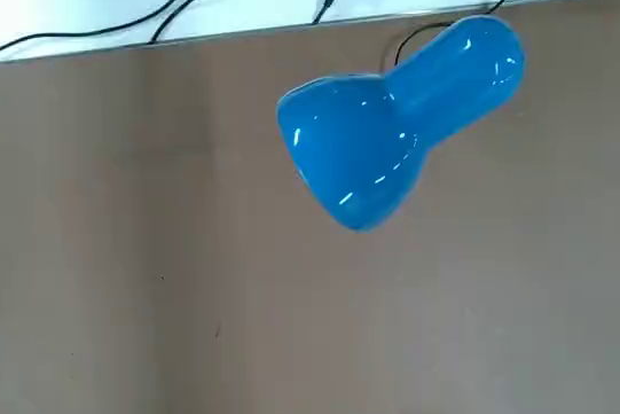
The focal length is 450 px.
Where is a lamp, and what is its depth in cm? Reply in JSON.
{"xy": [360, 132], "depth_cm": 26.3}
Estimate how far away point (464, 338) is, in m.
0.576
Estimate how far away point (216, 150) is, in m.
0.569
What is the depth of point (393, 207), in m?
0.292
